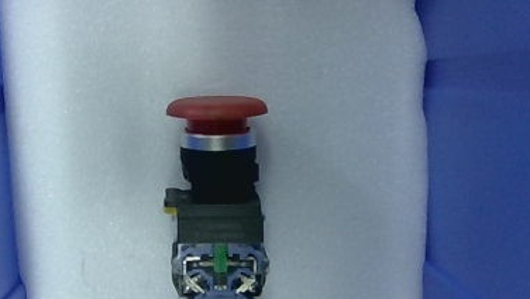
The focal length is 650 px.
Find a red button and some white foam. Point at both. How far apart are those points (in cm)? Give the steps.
Red button: pixel (216, 230), depth ≈ 24.4 cm
White foam: pixel (78, 100), depth ≈ 27.0 cm
Difference across the image ≈ 7.5 cm
Depth difference = 27.0 - 24.4 = 2.6 cm
Distance = √(difference across the image² + depth difference²) = √(7.5² + 2.6²) = 7.9 cm
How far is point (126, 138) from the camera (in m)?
0.272
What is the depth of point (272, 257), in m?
0.275
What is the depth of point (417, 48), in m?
0.263
